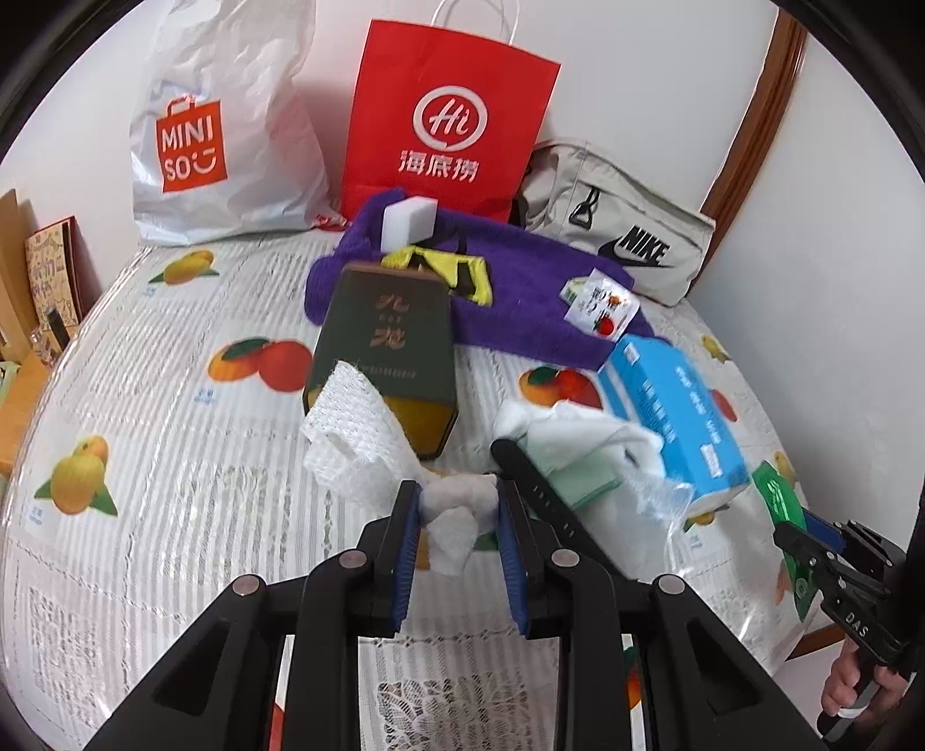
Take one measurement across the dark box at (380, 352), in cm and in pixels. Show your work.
True size ≈ 7.8 cm
Endpoints: (319, 335), (455, 374)
Size in the image = √((455 − 319)² + (374 − 335)²) = 141 px
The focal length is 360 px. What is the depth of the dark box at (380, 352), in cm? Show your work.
Distance = focal length × true size ÷ size in the image = 360 × 7.8 ÷ 141 = 19.9 cm
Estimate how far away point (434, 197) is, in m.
0.40
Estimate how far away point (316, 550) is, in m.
0.17
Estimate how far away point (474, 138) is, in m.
0.34
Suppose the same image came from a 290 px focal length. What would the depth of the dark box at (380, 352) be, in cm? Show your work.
Distance = focal length × true size ÷ size in the image = 290 × 7.8 ÷ 141 = 16.0 cm
